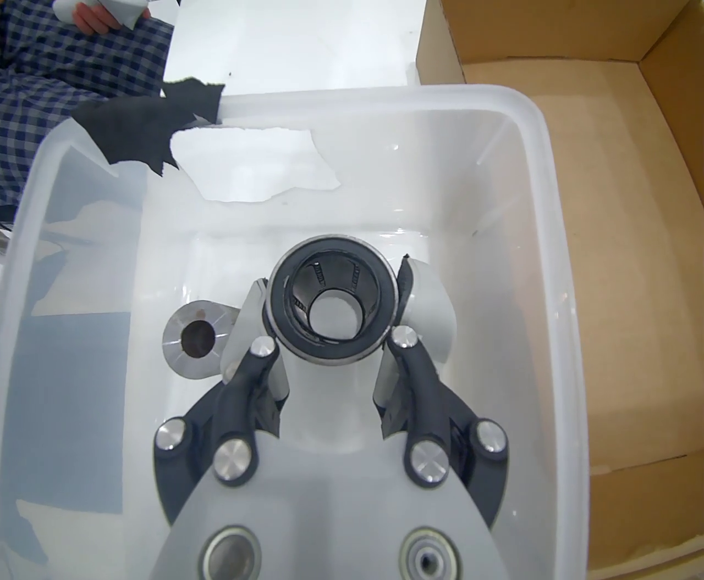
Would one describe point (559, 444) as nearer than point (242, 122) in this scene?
Yes

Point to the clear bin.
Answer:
[528, 219]

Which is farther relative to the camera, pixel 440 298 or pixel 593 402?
pixel 593 402

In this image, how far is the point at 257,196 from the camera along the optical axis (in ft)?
0.485

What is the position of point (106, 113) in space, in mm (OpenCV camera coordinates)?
(-93, -66, 97)

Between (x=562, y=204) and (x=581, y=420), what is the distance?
0.165 meters

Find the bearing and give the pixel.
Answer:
(352,274)

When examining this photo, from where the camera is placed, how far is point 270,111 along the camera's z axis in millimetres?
95

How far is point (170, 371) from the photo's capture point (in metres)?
0.171

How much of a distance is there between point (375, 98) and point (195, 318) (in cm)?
12.2

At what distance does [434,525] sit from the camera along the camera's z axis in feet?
0.154

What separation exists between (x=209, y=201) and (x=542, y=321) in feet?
0.567

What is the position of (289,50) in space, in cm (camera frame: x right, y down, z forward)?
(-4.8, -20.7, 22.7)

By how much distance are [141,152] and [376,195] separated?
0.373ft

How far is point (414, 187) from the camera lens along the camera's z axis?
5.32 inches

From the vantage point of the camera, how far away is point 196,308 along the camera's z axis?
12.7cm

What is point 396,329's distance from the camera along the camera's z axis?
9.1 cm

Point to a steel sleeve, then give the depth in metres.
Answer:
(194, 341), 0.129 metres

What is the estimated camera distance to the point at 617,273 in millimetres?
158

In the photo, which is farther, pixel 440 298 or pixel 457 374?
pixel 457 374
